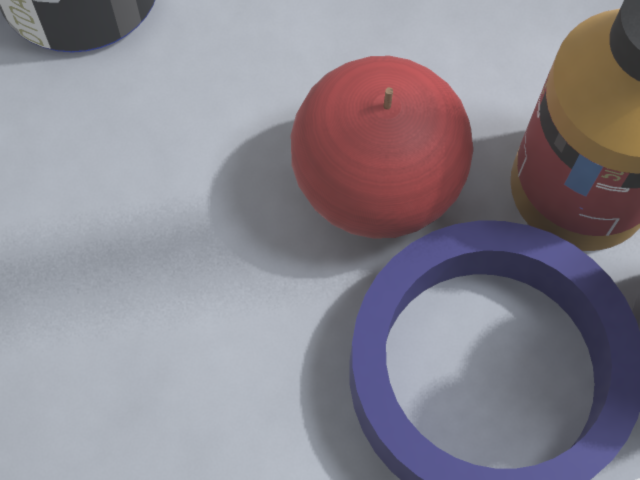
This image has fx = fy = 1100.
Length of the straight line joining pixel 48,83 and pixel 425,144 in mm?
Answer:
162 millimetres.
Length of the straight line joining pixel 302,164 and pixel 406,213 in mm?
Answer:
39 millimetres.
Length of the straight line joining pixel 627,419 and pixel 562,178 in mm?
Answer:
83 millimetres.
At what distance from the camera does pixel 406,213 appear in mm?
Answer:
370 millimetres.
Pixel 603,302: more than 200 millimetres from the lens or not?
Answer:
Yes.
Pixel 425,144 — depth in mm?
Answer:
362 millimetres.
